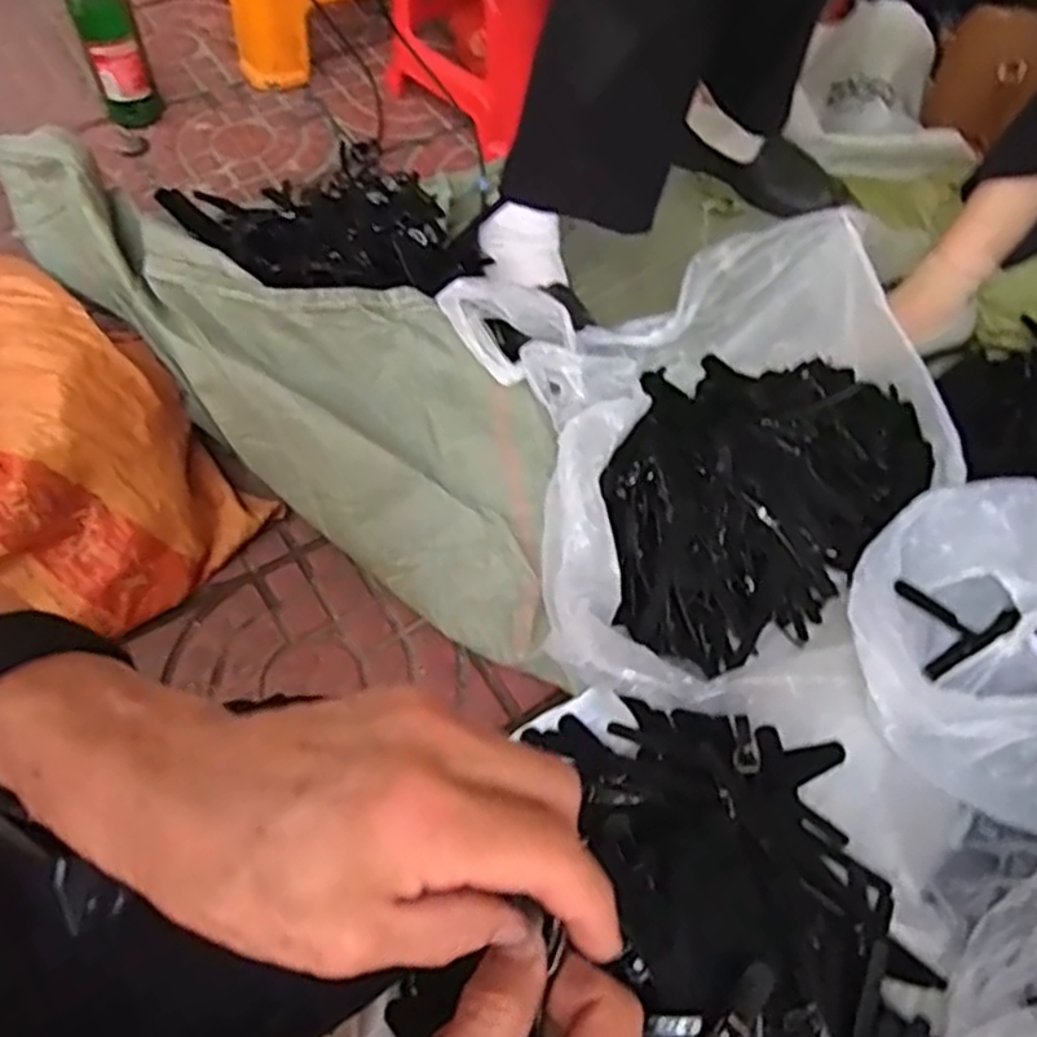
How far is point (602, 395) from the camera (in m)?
0.657
